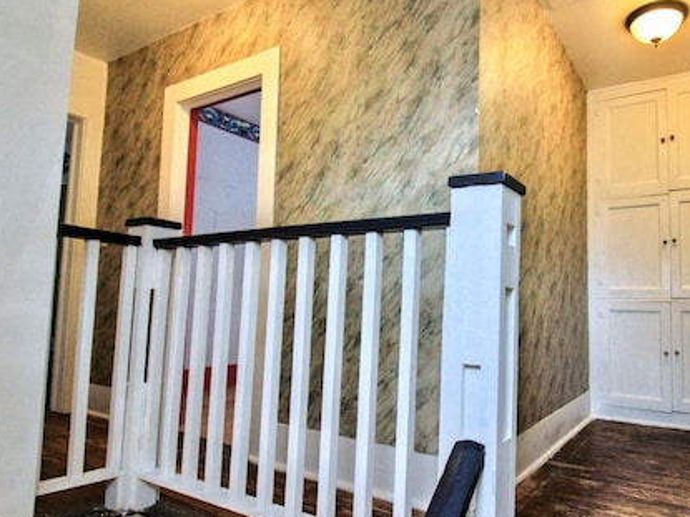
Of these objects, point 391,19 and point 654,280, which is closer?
point 391,19

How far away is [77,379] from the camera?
174cm

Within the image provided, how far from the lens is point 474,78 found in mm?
1929

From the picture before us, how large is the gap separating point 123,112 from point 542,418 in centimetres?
350

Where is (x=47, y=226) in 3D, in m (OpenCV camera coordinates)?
(-0.90, -0.09, 1.61)

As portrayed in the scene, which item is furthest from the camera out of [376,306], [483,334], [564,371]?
[564,371]

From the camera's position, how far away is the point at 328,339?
1.34 metres

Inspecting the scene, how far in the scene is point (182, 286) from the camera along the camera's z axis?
5.96 feet

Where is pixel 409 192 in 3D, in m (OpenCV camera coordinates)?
(0.30, -0.29, 2.06)

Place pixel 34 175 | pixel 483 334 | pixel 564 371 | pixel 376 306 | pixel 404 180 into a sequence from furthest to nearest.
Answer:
pixel 564 371 > pixel 404 180 > pixel 34 175 > pixel 376 306 > pixel 483 334

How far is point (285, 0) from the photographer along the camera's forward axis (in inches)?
108

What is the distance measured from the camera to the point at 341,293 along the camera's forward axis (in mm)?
1327

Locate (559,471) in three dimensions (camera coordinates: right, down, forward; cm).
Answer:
(108, 107, 211)

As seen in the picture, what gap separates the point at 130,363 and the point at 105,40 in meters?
2.68

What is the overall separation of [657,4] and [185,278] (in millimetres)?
2830

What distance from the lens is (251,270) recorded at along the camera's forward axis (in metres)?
1.57

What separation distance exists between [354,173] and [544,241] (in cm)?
116

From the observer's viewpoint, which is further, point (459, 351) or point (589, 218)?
point (589, 218)

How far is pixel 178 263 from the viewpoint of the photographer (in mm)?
1828

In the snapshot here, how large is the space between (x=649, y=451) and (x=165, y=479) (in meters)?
2.45

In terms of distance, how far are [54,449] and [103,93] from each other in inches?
102

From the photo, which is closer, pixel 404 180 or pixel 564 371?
pixel 404 180

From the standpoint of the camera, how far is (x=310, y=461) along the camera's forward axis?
2.19 meters
